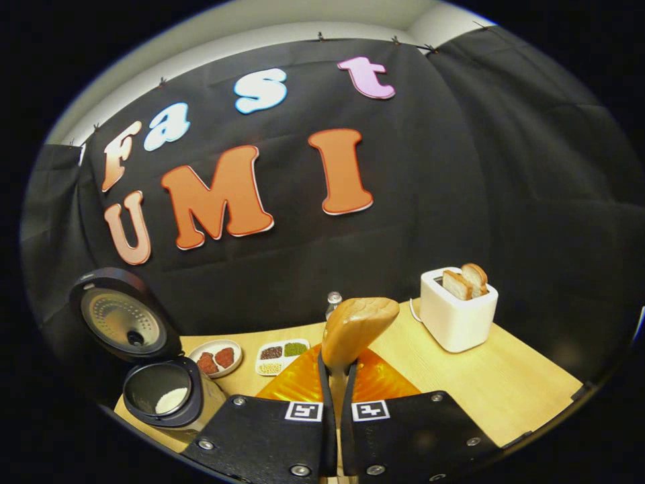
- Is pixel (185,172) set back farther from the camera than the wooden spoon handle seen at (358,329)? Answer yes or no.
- yes
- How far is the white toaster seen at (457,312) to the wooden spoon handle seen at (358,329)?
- 14 in
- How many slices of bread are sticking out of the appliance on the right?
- Two
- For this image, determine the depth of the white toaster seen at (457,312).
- 13 in
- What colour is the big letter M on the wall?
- Orange
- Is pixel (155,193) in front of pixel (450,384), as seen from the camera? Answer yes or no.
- no
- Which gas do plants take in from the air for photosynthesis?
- Carbon dioxide
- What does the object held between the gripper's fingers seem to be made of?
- Wood
